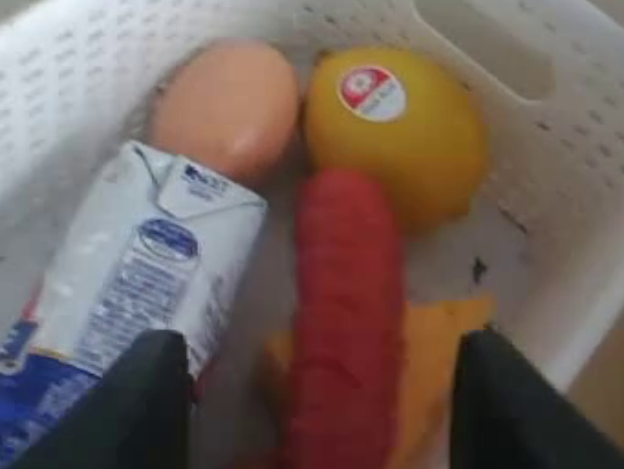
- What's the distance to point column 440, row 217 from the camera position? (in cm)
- 27.1 cm
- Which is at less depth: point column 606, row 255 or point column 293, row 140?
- point column 606, row 255
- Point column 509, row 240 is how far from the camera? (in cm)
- 30.4 cm
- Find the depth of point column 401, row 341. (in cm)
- 22.2 cm
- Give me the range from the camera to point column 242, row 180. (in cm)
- 26.0 cm
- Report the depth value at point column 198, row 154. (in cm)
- 25.7 cm
